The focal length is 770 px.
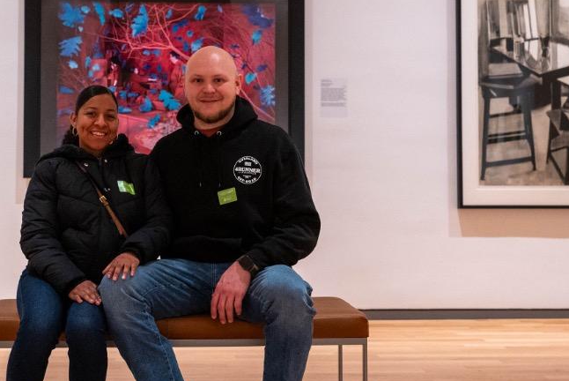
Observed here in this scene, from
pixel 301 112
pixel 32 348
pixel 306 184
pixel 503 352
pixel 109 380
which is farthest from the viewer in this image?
pixel 301 112

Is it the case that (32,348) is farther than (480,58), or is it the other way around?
(480,58)

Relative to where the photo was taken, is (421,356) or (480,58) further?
(480,58)

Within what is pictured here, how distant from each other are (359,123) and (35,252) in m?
2.97

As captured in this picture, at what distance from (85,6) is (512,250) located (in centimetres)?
321

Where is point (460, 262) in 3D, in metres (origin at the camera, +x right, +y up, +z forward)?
(1.14, -0.46, 5.20)

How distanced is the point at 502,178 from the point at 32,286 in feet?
11.6

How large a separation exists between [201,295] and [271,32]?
2.72 metres

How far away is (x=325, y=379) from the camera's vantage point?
356 cm

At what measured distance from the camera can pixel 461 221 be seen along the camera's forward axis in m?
5.19

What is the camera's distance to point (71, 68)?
15.7 feet

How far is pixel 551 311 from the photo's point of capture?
208 inches

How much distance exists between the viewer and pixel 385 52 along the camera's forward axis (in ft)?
16.8

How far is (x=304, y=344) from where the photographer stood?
2463mm

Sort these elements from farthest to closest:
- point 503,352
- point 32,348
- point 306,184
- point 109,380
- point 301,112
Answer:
point 301,112 > point 503,352 > point 109,380 > point 306,184 > point 32,348

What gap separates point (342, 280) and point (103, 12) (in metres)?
2.33

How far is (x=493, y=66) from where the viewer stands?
202 inches

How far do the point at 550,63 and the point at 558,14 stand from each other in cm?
33

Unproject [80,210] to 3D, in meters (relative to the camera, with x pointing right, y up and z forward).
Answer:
(-0.71, -0.07, 2.63)

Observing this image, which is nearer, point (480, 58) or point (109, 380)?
point (109, 380)

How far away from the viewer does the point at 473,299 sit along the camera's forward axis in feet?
17.1

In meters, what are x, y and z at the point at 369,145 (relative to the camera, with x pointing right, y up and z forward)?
(0.55, 0.30, 5.12)

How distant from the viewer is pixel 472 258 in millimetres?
5211
